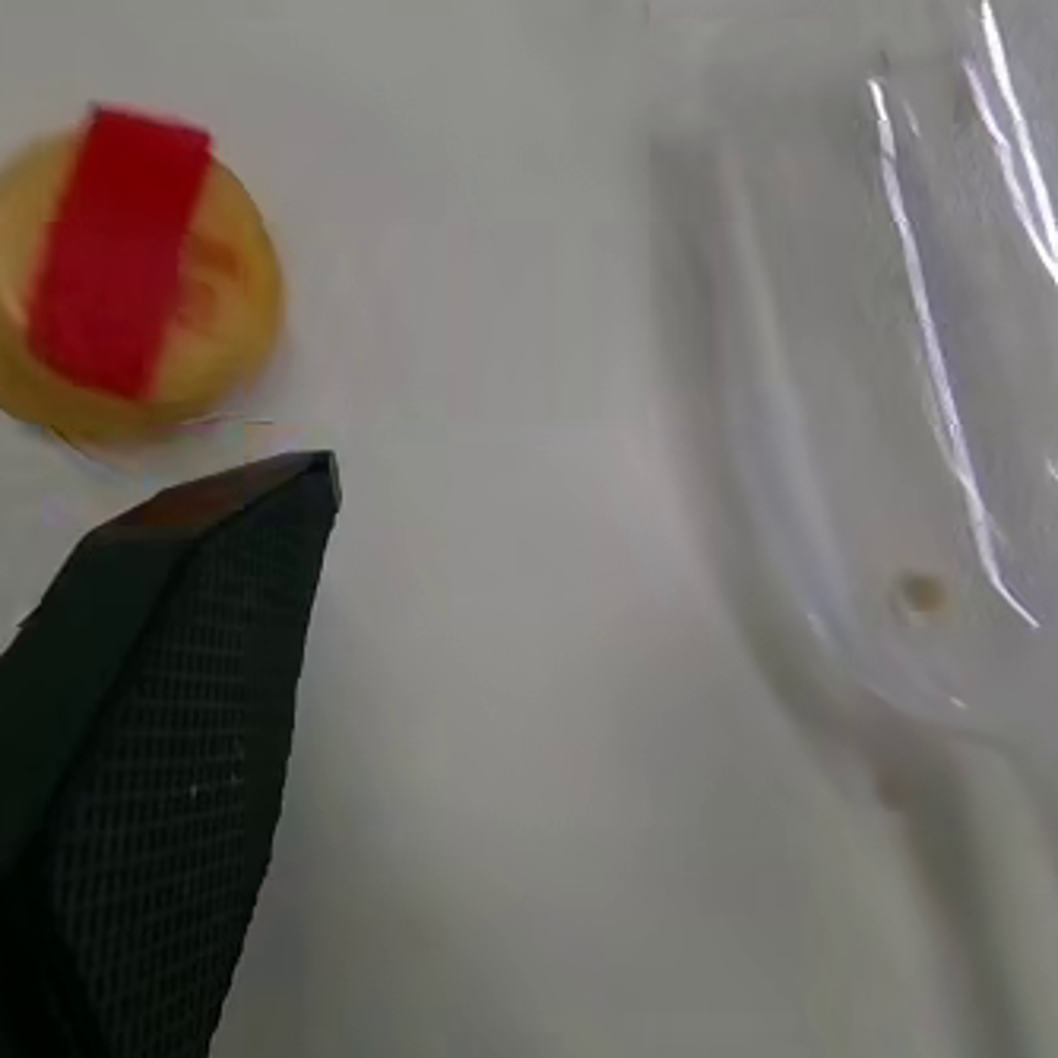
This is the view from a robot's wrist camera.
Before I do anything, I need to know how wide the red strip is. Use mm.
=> 12mm.
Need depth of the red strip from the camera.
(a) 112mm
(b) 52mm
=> (a)
